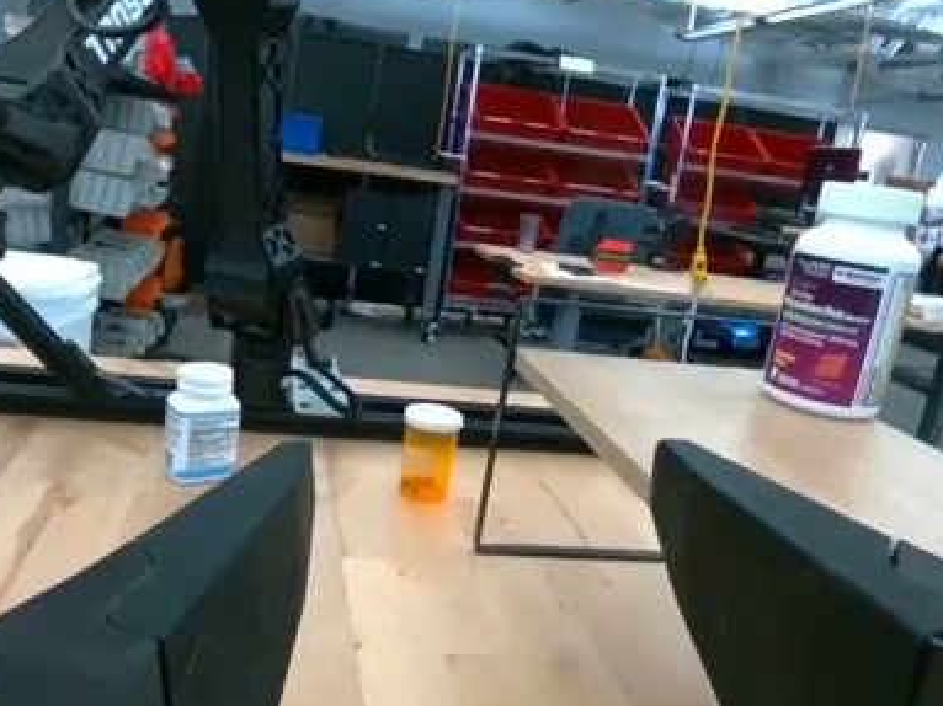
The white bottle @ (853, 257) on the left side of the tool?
nope
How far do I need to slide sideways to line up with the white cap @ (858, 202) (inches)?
right 9.2 in
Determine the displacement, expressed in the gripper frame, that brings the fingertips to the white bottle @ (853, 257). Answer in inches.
right 9.0 in, down 2.1 in, forward 12.5 in
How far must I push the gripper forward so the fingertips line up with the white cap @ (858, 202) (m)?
0.332 m
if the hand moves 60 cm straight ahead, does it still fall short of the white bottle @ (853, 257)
nope
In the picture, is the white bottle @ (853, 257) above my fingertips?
yep
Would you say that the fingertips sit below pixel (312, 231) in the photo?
yep
